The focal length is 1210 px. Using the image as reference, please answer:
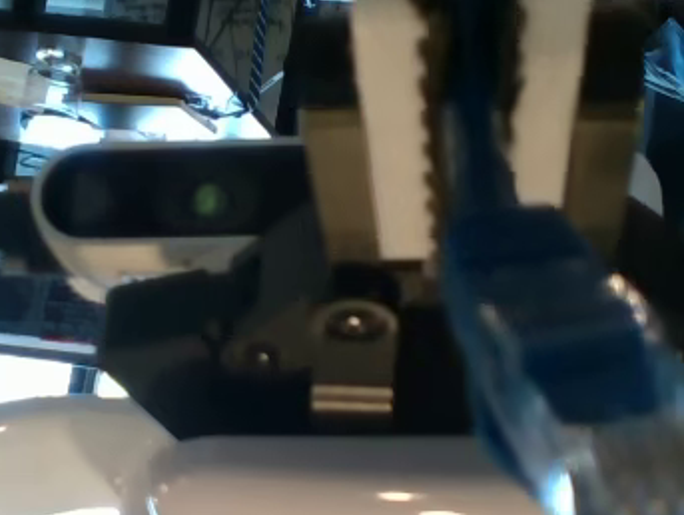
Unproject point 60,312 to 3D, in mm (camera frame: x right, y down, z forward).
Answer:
(-530, 104, 2292)

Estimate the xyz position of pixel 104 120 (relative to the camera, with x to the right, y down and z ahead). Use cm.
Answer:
(-42.1, -24.1, 218.4)

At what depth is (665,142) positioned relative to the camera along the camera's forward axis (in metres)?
2.598

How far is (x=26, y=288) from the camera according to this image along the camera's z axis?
2.326 metres

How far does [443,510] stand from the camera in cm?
14.5

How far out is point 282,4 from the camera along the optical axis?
2.231 metres

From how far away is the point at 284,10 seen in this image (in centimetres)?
224.8

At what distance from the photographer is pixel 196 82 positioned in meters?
1.924

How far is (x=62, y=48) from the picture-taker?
6.115 ft

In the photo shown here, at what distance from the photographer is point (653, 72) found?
199.8 centimetres

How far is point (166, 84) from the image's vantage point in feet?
6.426
